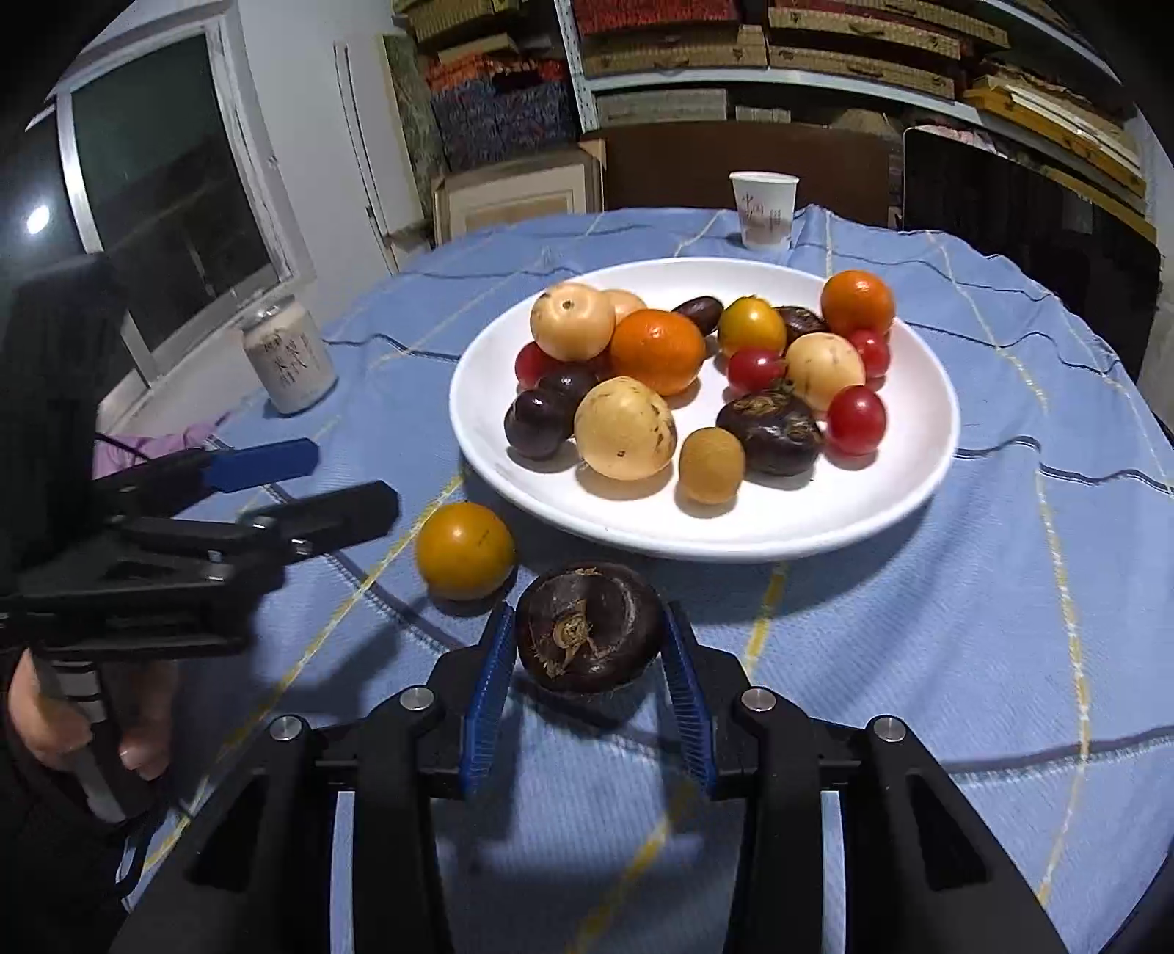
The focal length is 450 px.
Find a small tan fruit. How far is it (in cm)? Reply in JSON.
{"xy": [711, 452], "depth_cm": 16.1}
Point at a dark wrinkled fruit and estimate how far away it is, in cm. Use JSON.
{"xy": [588, 621], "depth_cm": 11.3}
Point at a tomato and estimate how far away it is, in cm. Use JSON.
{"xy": [858, 419], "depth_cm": 16.3}
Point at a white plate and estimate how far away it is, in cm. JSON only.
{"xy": [837, 508], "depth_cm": 15.8}
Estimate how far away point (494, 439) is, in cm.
19.9
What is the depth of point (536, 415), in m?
0.182
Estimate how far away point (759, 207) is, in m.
0.363
